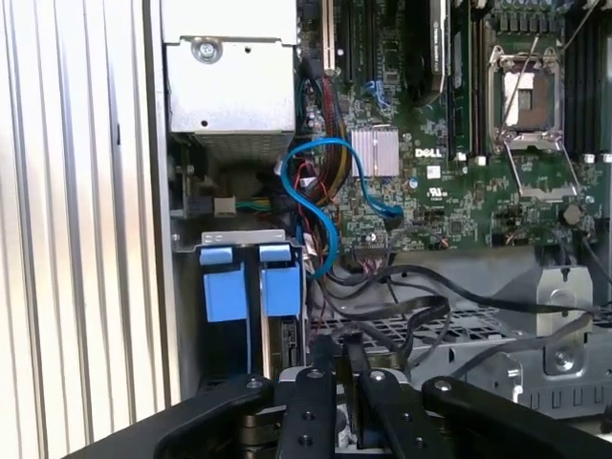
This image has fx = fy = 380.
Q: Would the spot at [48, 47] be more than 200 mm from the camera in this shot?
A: Yep
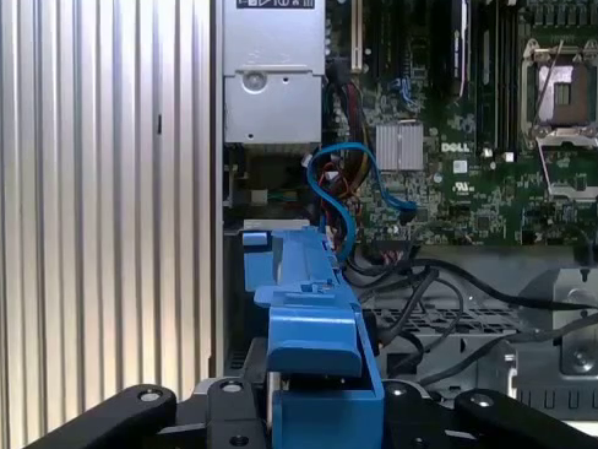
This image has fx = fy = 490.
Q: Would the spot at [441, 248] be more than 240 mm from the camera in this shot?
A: Yep
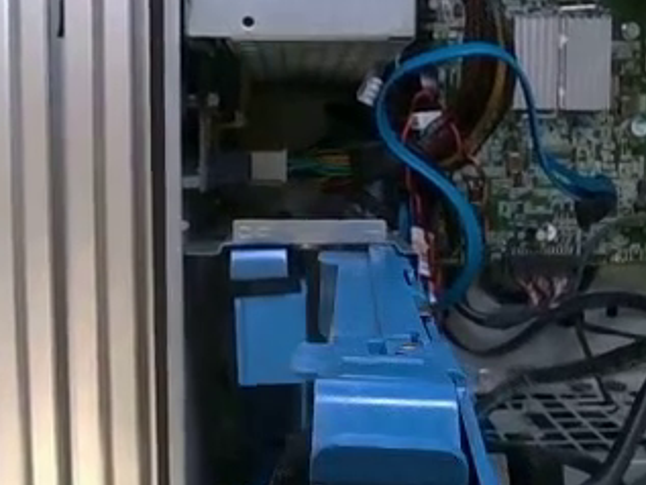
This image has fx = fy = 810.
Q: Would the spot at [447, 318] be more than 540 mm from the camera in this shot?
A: Nope
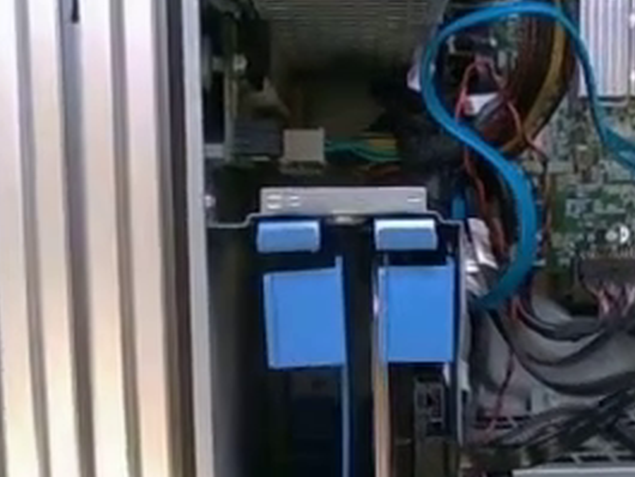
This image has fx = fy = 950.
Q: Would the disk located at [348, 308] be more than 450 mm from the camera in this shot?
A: Nope
